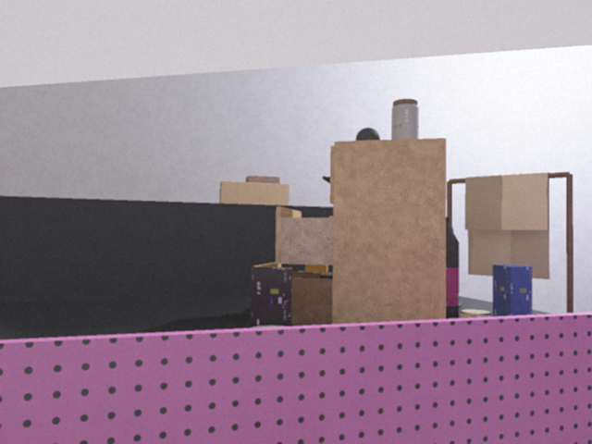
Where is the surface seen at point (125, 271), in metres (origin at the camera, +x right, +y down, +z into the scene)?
(-0.643, 0.187, 1.851)

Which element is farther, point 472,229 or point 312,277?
point 472,229

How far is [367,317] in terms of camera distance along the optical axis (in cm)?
126.5

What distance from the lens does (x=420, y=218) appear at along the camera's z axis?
124.3 cm

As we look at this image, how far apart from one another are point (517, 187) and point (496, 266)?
30.6cm

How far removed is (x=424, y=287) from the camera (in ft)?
4.05

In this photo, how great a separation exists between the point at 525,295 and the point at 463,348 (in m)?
0.66

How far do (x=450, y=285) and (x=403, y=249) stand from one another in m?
0.33

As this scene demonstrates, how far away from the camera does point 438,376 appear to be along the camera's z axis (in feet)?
2.53

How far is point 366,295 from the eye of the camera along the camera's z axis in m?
1.27

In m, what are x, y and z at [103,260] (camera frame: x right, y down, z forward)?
(-0.718, 0.143, 1.827)

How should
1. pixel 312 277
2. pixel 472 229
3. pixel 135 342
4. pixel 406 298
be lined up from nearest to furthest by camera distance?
pixel 135 342 → pixel 406 298 → pixel 312 277 → pixel 472 229

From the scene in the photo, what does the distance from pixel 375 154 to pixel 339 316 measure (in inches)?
17.07

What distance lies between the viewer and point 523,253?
1.56m

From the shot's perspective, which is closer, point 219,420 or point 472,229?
point 219,420

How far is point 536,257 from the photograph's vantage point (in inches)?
60.59

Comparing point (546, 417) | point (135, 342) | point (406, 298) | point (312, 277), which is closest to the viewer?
point (135, 342)

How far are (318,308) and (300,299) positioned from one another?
56 millimetres

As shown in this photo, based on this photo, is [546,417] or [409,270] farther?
[409,270]

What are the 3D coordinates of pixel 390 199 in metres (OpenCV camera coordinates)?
(0.244, -0.058, 1.261)

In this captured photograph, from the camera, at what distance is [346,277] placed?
4.203 ft

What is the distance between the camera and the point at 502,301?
1375 mm

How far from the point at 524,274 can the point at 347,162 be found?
1.897 feet
